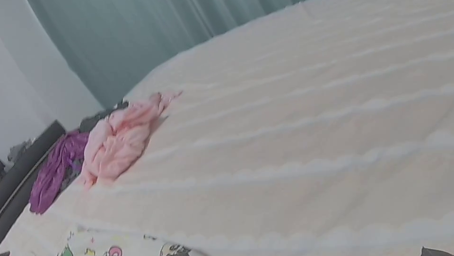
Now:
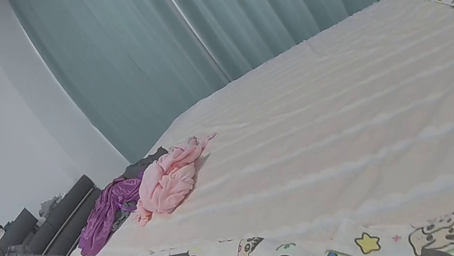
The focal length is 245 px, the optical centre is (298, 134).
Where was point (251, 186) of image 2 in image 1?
[197, 167]
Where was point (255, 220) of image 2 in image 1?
[190, 215]
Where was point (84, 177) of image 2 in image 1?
[56, 123]
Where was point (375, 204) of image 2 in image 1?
[349, 238]
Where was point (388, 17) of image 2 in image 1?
out of view
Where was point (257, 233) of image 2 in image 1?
[186, 236]
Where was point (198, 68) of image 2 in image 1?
[181, 20]
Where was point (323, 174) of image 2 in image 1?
[285, 170]
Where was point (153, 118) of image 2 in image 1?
[131, 68]
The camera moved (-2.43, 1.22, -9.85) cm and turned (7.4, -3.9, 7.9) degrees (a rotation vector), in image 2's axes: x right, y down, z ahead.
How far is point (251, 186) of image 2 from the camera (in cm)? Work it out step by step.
Same point in image 1: (197, 167)
Lens distortion: too large to triangulate
Depth ≈ 41.1 cm
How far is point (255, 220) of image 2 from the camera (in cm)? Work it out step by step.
Same point in image 1: (190, 215)
Lens distortion: too large to triangulate
Depth ≈ 33.1 cm
